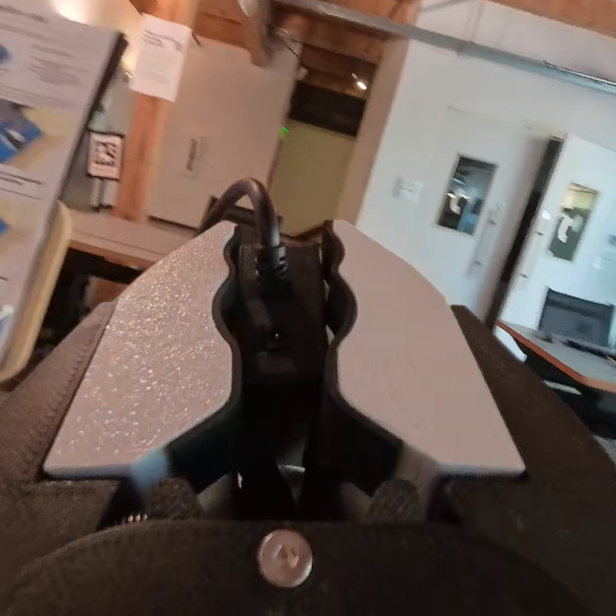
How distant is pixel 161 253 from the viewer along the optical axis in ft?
6.106

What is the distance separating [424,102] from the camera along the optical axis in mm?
4365

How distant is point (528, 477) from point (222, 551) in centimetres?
4.4

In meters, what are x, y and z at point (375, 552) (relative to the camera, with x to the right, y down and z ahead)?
(0.007, 0.027, 0.055)

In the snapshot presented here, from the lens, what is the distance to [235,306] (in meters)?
0.106

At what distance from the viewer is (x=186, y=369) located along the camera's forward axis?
0.079m

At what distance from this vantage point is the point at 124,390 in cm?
7.5

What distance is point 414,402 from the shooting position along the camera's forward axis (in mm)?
77

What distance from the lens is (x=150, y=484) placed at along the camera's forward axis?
0.215ft

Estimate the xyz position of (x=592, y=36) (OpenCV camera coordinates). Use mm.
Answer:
(2769, -2676, 4141)

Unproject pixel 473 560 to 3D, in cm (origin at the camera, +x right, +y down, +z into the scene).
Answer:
(1.8, 2.8, 5.5)

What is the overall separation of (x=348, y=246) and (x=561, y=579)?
7.5 cm

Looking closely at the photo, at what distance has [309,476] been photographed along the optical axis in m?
0.109

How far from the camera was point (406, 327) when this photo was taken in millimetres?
90
